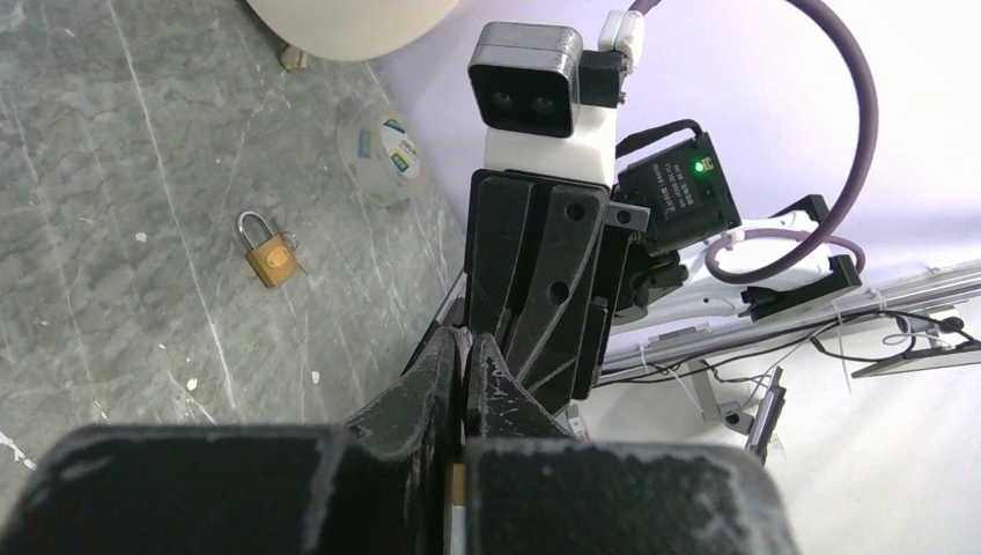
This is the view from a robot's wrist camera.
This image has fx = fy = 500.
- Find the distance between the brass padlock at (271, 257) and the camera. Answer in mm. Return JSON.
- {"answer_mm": 379}
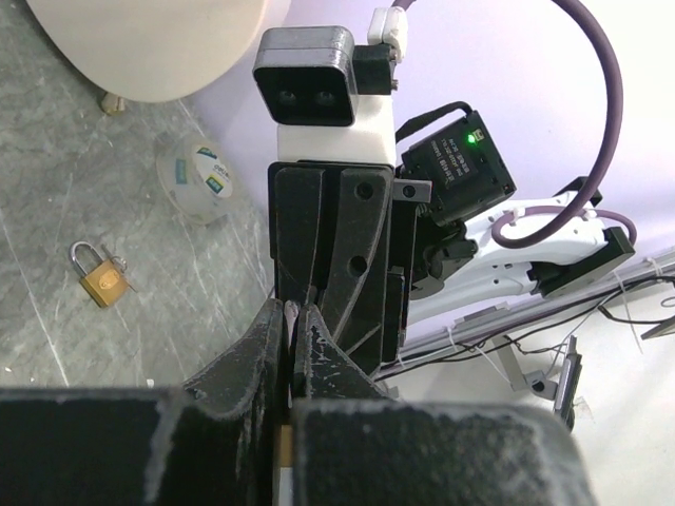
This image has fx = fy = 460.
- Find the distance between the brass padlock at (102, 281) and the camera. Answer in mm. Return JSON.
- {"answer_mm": 388}
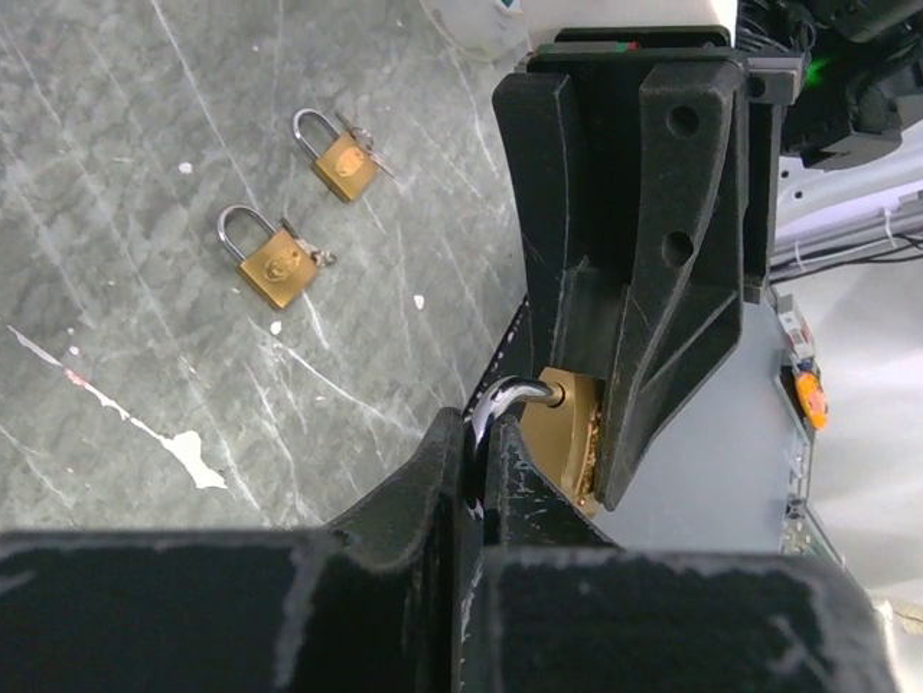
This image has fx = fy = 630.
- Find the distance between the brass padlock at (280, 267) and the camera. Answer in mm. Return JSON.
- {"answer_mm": 342}
